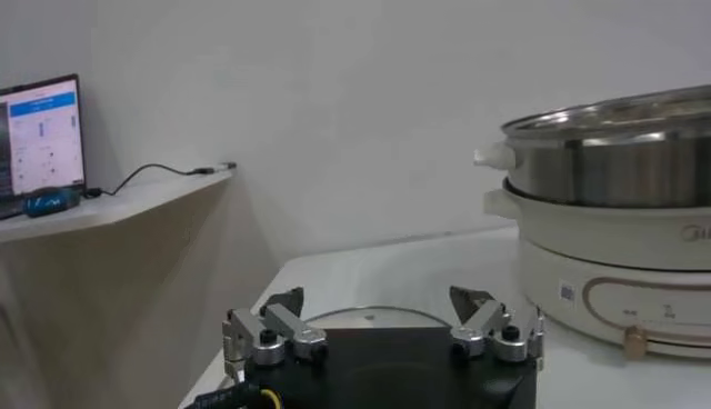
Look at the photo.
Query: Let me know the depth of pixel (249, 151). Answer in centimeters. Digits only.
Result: 75.7
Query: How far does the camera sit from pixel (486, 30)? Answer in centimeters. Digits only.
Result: 64.3
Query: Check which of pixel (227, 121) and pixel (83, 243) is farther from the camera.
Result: pixel (83, 243)
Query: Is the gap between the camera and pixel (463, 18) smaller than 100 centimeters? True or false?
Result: true
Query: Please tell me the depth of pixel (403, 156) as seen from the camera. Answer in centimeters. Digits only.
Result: 71.7
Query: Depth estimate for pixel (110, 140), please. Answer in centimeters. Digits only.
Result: 79.6
